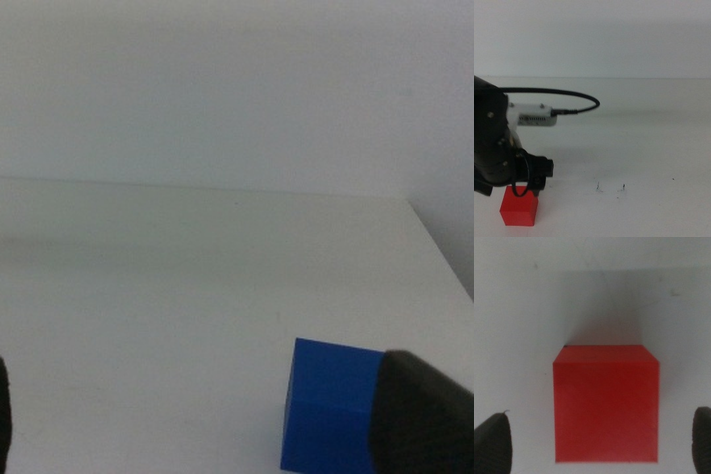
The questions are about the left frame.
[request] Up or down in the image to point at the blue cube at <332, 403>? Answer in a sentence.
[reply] The gripper should go down.
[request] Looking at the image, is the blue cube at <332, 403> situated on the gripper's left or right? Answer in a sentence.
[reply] That's right.
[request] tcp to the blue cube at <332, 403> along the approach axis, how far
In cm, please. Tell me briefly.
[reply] Estimated 13.5 cm.
